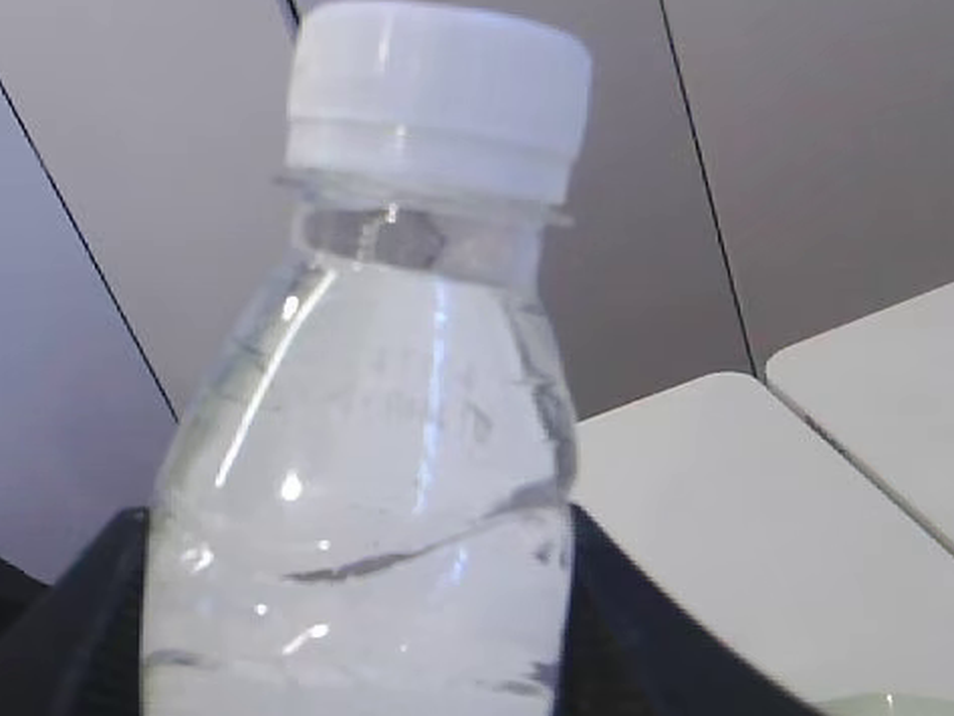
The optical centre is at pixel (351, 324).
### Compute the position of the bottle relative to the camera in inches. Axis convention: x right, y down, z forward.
(0.0, 1.0, 3.7)

